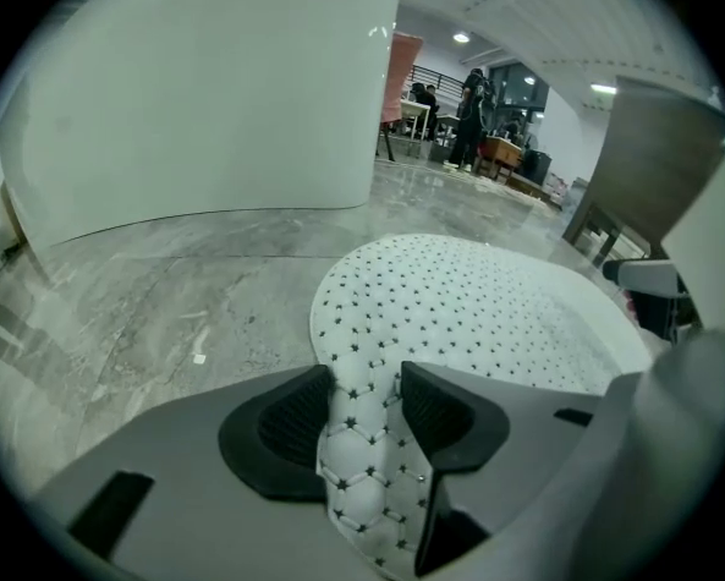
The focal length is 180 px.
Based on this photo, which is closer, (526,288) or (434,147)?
(526,288)

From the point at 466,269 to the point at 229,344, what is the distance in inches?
9.98

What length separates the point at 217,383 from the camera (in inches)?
3.67

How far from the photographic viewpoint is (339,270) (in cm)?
18.0

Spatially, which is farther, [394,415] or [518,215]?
[518,215]

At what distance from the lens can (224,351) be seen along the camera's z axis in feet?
0.358

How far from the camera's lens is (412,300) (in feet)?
0.531

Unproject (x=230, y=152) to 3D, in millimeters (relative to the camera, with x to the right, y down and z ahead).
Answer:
(-204, -208, 201)

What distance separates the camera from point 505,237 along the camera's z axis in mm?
337

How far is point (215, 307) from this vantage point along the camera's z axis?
132mm

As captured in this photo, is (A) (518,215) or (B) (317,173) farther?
(A) (518,215)

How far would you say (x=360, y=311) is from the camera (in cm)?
14.6

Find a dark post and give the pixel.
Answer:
(642, 168)

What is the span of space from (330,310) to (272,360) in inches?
2.22

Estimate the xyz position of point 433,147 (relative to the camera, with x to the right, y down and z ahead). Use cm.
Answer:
(121.3, -241.8, 249.1)

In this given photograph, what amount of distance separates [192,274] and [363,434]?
0.213 meters

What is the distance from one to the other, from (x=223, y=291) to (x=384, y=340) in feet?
0.485

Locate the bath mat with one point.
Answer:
(364,461)

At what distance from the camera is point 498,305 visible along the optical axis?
0.559 feet
